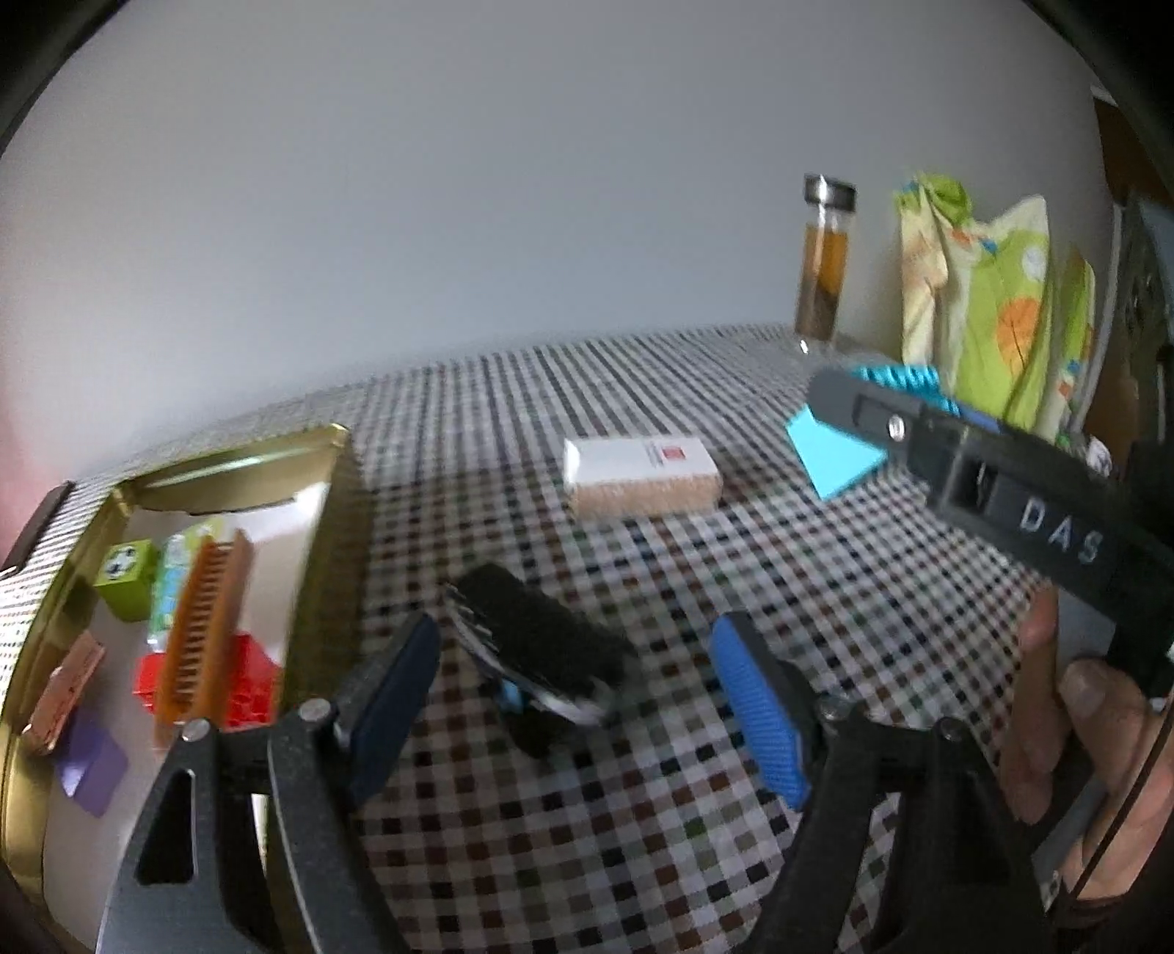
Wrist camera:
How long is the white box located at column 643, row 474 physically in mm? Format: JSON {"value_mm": 80}
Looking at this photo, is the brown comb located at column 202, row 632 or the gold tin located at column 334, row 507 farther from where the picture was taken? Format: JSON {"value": "gold tin"}
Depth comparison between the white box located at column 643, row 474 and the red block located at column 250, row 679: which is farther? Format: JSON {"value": "white box"}
